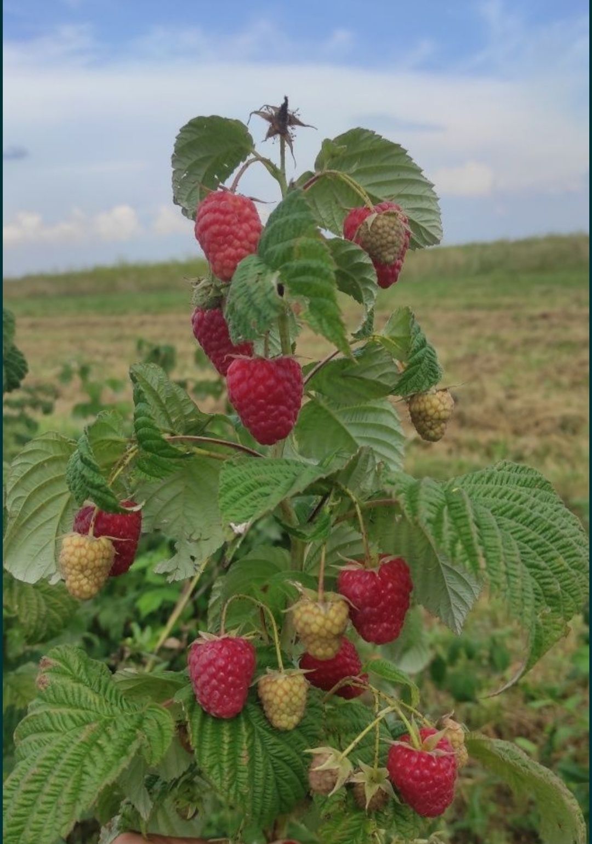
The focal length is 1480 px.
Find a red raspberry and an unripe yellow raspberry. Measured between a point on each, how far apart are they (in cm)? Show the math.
Red raspberry: at (266, 396), depth ≈ 45.9 cm
Unripe yellow raspberry: at (85, 563), depth ≈ 48.0 cm
Offset across the image ≈ 8.0 cm
Depth offset = 48.0 - 45.9 = 2.1 cm
Distance = √(offset across the image² + depth offset²) = √(8.0² + 2.1²) = 8.3 cm
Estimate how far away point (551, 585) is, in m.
0.448
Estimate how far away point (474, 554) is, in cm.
44.2
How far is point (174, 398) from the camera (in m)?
0.510
